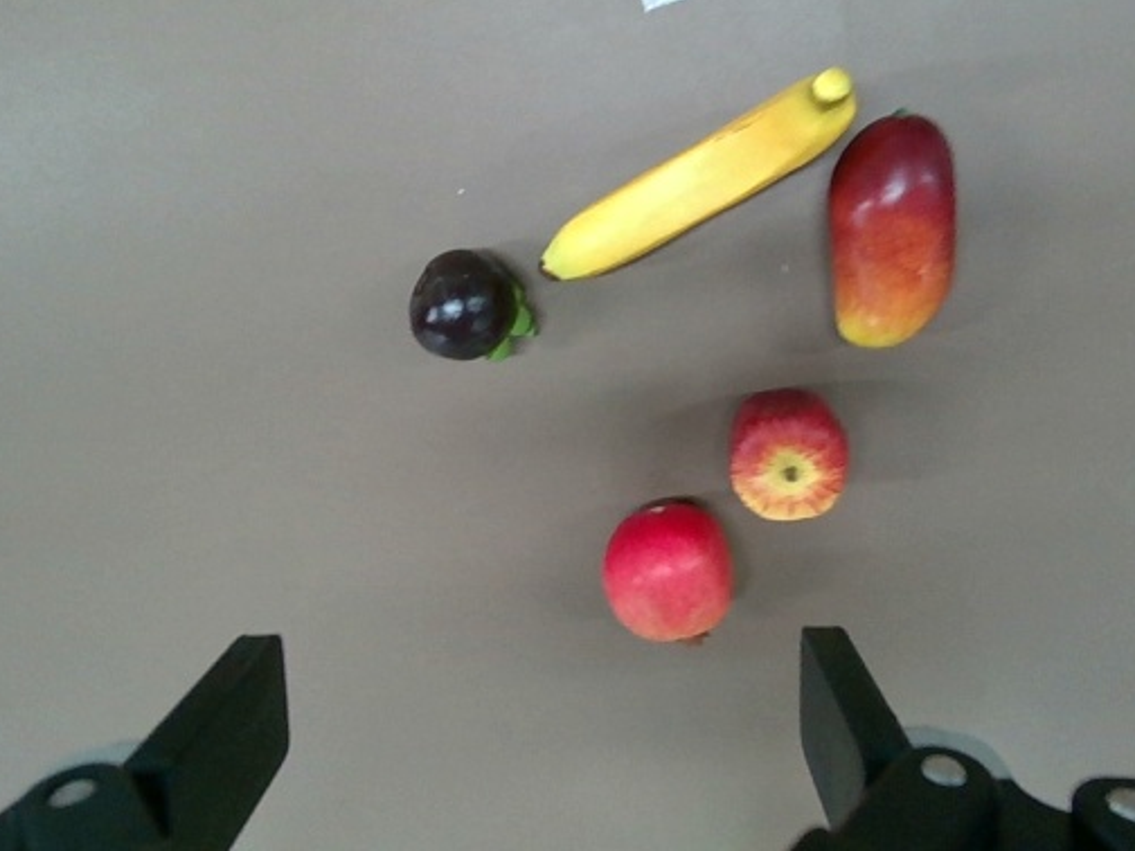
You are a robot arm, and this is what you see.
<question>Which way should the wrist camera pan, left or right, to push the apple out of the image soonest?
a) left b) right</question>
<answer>a</answer>
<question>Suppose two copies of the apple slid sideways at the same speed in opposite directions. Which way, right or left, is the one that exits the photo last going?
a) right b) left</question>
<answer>b</answer>
